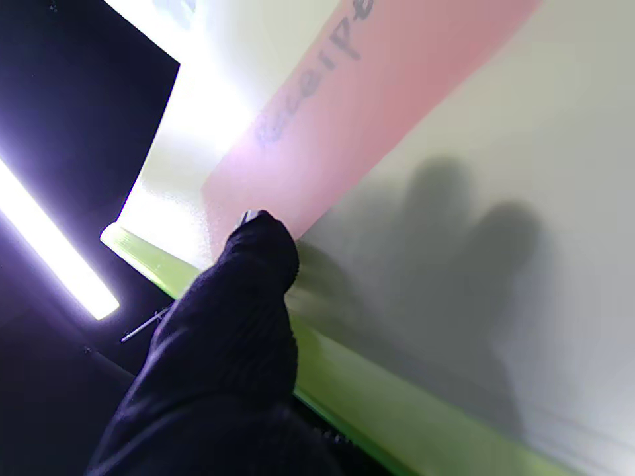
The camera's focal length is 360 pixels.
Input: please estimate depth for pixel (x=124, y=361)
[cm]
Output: 188 centimetres
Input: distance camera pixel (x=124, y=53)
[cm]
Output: 292 centimetres
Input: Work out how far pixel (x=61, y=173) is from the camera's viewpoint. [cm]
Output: 244 centimetres
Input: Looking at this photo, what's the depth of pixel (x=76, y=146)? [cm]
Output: 254 centimetres
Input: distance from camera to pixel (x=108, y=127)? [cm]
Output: 265 centimetres
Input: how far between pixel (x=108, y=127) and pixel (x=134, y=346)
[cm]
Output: 162 centimetres
